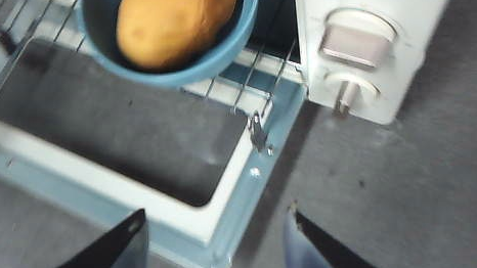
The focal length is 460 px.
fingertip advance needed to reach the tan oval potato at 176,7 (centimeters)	16.6
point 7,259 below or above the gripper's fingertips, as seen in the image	below
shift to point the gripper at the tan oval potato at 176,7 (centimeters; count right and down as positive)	[-2.4, -4.2]
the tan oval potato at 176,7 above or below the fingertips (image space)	above
